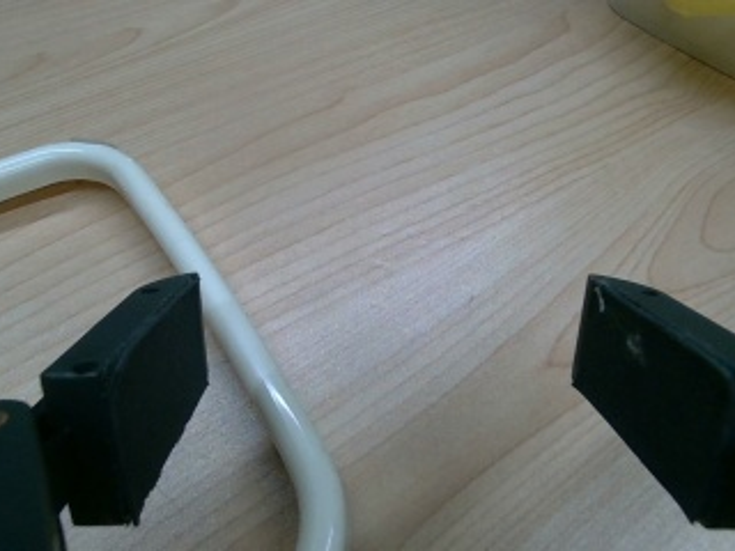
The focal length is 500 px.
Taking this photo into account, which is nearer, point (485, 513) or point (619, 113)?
point (485, 513)

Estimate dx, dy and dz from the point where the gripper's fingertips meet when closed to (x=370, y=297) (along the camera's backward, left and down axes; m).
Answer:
(-0.034, 0.003, -0.001)

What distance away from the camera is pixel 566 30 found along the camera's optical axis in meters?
0.244

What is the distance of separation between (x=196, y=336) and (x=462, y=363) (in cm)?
7.5

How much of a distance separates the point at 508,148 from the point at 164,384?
156 millimetres

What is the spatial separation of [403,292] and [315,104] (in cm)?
9.4

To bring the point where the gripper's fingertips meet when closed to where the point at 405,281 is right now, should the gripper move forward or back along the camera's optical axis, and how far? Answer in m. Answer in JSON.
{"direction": "forward", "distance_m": 0.038}

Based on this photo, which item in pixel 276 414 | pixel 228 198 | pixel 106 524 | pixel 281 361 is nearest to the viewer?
pixel 106 524

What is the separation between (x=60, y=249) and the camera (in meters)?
0.149

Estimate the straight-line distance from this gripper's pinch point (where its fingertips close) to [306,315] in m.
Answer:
0.035

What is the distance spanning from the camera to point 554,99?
0.211m

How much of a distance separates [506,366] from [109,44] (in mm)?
212

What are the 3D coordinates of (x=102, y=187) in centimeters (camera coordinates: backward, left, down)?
(-16.4, 9.0, -3.0)

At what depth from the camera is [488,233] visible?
16.6 centimetres

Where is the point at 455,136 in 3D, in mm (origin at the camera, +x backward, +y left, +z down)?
(-193, -34, -53)

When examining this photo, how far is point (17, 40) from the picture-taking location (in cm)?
21.2

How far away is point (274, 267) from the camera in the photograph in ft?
0.496

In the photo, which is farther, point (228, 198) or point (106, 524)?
point (228, 198)

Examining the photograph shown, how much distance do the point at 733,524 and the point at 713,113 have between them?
199mm

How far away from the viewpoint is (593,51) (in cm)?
23.5

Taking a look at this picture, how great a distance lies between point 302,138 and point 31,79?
11.8 centimetres

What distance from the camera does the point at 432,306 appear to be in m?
0.148

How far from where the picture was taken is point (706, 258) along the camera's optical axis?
0.166 metres

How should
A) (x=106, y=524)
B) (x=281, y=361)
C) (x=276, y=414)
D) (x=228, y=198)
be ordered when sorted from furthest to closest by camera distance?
1. (x=228, y=198)
2. (x=281, y=361)
3. (x=276, y=414)
4. (x=106, y=524)

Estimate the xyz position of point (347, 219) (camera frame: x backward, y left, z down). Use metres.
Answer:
(-0.164, 0.007, -0.019)

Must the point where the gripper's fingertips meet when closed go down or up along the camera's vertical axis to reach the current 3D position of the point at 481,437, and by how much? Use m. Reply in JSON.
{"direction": "down", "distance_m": 0.033}

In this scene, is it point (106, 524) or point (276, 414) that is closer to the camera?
point (106, 524)
